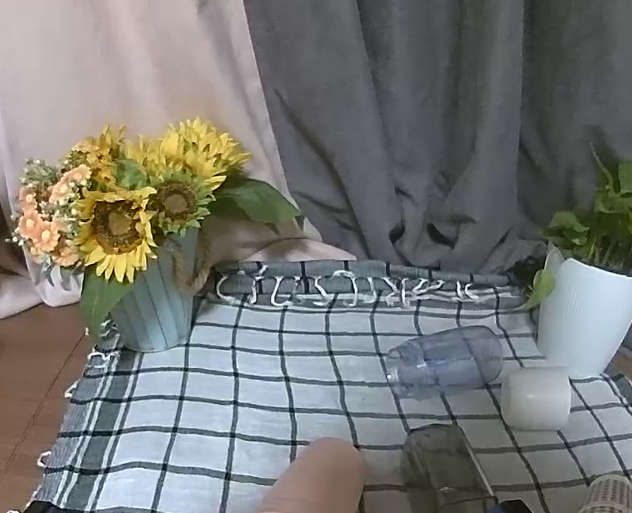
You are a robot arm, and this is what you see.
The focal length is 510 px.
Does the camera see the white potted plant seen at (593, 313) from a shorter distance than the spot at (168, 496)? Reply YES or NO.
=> NO.
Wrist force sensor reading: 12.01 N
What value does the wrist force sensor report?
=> The wrist force sensor reports 12.01 N.
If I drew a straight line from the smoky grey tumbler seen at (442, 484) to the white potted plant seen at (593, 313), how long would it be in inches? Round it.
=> 11 inches.
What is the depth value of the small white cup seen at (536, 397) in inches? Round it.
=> 18 inches.
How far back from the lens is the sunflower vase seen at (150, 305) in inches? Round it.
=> 23 inches.
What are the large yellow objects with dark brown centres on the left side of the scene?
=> They are sunflowers.
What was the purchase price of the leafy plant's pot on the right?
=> The price of the pot cannot be determined from the photo.
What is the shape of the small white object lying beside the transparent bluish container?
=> Roughly cylindrical
